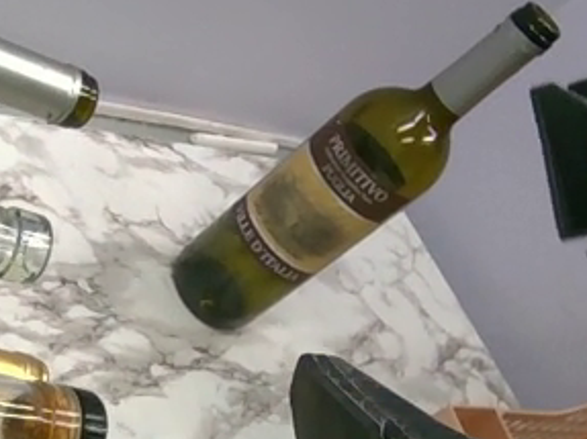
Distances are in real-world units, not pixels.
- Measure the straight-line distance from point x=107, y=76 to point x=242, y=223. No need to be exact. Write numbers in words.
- Nineteen centimetres.
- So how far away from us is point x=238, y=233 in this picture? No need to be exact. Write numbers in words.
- Sixty-one centimetres.
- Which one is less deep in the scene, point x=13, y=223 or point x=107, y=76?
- Point x=13, y=223.
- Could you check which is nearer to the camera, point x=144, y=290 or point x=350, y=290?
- Point x=144, y=290.
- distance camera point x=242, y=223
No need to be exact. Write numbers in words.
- Sixty centimetres.
